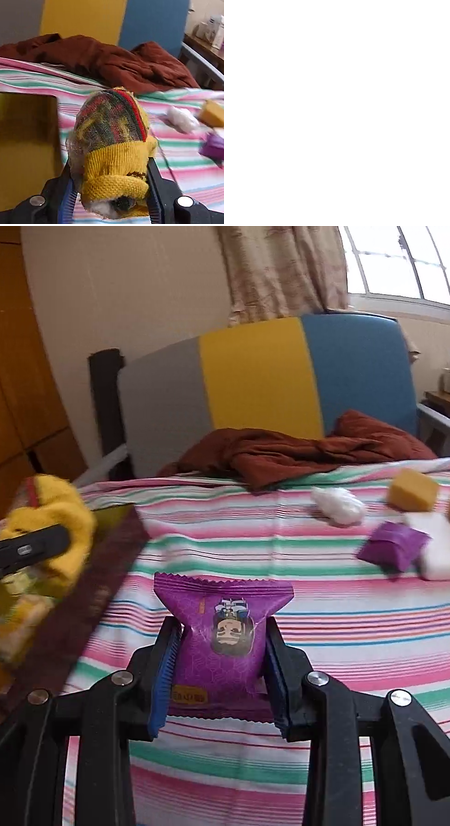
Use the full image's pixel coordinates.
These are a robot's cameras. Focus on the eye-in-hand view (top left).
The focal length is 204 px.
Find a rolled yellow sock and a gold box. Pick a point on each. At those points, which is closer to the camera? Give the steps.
Rolled yellow sock: at (114, 152), depth ≈ 8.8 cm
Gold box: at (31, 109), depth ≈ 26.7 cm
Comparison: 8.8 < 26.7
Closer: rolled yellow sock
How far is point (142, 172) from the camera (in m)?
0.090
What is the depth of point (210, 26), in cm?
123.1
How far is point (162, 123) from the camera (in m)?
0.375
